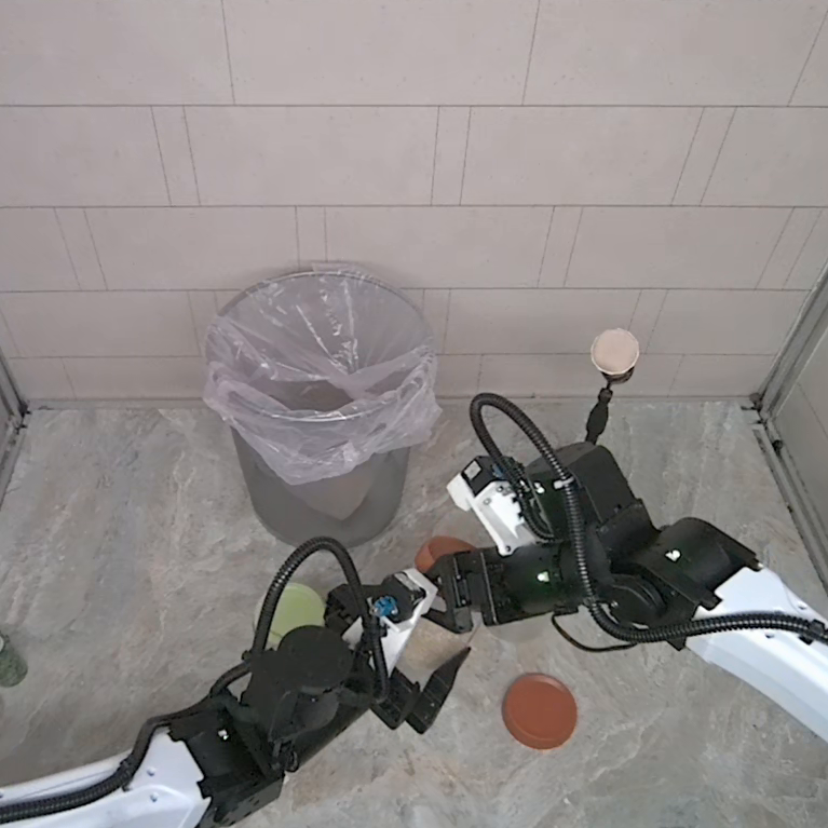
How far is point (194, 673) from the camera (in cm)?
94.3
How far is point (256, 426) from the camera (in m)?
0.880
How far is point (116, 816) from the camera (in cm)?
50.7
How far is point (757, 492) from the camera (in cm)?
112.6
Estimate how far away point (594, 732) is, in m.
0.899
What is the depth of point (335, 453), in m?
0.879
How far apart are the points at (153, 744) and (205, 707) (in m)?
0.070
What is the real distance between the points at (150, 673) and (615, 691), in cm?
54.6
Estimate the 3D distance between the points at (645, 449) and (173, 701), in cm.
75.1
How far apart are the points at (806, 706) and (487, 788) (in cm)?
44.4
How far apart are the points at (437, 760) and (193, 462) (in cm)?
53.9
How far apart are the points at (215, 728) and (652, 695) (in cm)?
55.6
